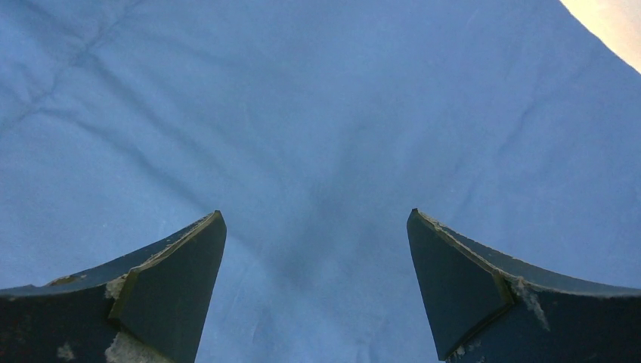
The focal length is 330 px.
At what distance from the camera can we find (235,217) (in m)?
0.255

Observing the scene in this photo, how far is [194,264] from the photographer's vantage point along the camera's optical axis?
11.2 centimetres

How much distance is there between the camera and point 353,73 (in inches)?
11.41

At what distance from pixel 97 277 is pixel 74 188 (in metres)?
0.196

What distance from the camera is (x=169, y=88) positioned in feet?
0.823

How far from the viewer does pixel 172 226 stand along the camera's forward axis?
0.799 feet

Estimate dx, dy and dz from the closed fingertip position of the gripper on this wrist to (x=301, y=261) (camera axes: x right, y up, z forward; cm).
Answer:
(-1.2, -4.7, 11.5)

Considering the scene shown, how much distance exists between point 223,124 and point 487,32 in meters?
0.279

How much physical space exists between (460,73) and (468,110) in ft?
0.120

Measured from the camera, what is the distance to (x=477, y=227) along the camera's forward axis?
307 mm

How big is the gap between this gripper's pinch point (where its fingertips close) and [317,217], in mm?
122

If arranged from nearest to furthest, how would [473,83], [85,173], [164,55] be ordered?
1. [85,173]
2. [164,55]
3. [473,83]

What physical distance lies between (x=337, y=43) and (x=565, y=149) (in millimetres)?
264

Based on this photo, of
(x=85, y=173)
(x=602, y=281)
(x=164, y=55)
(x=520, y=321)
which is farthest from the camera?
(x=602, y=281)

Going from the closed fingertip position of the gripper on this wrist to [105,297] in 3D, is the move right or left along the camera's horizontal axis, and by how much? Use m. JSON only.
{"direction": "left", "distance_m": 0.042}

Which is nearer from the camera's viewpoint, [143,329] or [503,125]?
[143,329]

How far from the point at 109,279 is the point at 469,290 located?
0.298 feet

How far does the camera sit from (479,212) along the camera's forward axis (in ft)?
1.014

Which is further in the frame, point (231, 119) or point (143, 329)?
point (231, 119)

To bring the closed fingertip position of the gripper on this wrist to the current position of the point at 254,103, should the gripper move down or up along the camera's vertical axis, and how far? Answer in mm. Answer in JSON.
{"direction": "up", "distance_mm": 81}

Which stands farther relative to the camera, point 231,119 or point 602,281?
point 602,281

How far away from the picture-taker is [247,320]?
9.87 inches

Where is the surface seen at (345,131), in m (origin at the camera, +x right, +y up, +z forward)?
(0.023, 0.045, 0.284)

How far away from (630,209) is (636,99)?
126mm

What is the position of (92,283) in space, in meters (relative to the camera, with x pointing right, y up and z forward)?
(-0.048, -0.022, 0.069)

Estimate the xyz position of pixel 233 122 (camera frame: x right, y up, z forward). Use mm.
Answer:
(-68, 48, 261)

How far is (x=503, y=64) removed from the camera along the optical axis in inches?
13.01
